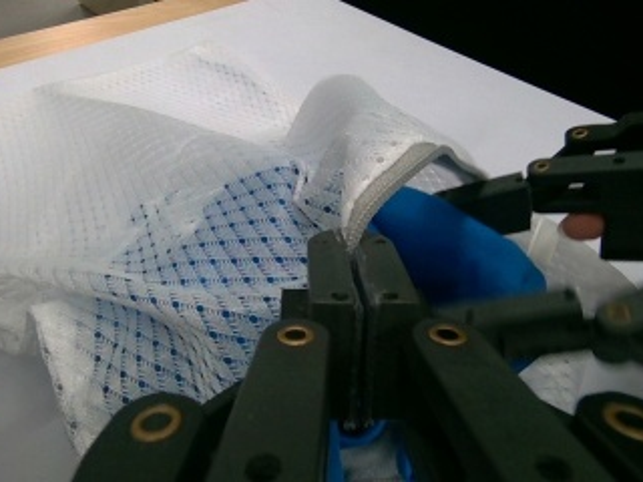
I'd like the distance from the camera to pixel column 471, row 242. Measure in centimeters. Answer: 13.3 centimeters, roughly.
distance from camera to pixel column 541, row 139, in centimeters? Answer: Looks like 34.5 centimeters.
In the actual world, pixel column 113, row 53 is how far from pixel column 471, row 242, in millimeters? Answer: 349 millimeters
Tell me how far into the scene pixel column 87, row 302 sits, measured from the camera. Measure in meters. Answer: It's 0.162 meters away.
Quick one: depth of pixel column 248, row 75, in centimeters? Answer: Somewhere near 35.4 centimeters.
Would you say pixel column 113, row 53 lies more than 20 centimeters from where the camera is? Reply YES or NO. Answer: YES.
